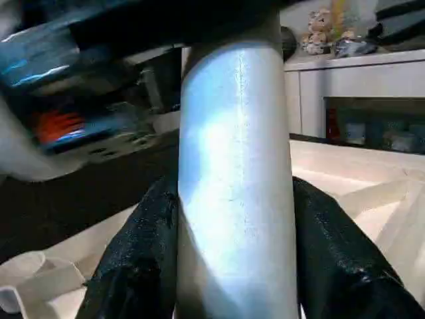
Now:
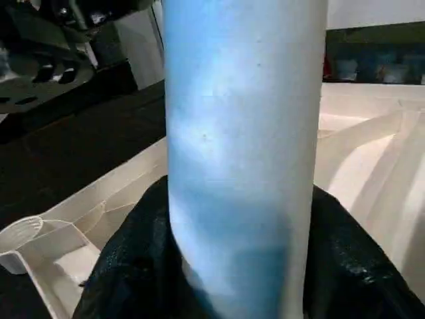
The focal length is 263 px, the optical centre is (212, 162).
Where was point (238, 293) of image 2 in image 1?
out of view
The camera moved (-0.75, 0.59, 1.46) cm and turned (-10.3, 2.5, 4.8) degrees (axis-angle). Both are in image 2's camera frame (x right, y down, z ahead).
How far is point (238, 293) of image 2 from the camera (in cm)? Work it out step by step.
In image 1: out of view, so can't triangulate
Estimated depth ≈ 7.0 cm
